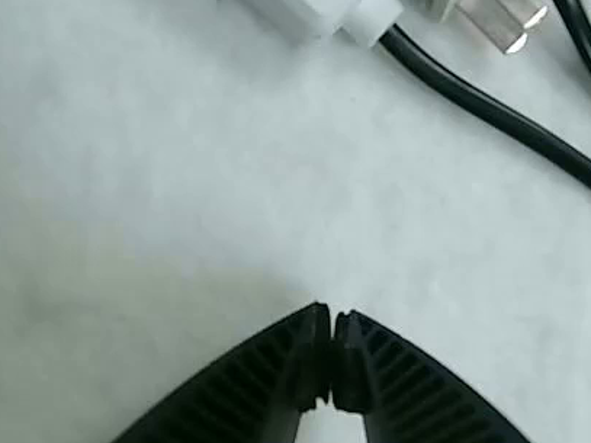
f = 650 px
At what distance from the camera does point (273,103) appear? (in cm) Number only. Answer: 14.6
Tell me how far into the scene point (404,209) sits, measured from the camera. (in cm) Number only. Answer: 14.5
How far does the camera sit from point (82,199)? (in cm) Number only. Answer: 14.1
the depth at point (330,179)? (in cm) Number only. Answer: 14.5
